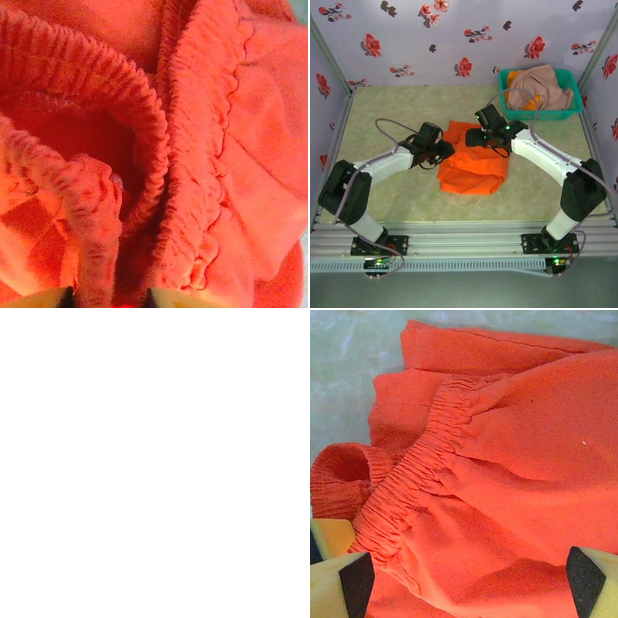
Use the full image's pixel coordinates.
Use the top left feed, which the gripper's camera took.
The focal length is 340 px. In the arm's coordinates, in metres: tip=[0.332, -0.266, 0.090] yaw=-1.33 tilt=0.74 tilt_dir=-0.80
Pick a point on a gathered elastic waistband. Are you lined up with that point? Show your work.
Gathered elastic waistband: at (89, 195)
Spot straight below the gripper: (108, 282)
Error right in the picture ≈ -0.014 m
Error up in the picture ≈ 0.029 m
Picture right, in the arm's axes = (cos(yaw), sin(yaw)) = (cos(-1.33), sin(-1.33)) = (0.238, -0.971)
Picture up, in the arm's axes = (-sin(yaw), cos(yaw)) = (0.971, 0.238)
Move = error right · picture right + error up · picture up = -0.014 · (0.238, -0.971) + 0.029 · (0.971, 0.238) = (0.025, 0.020) m
Target = tip + move = (0.332, -0.266) + (0.025, 0.020) = (0.357, -0.246) m
Length of the move = √(0.025² + 0.020²) = 0.032 m
Lined up (within 0.02 m)? 0.032 ≥ 0.02, so no
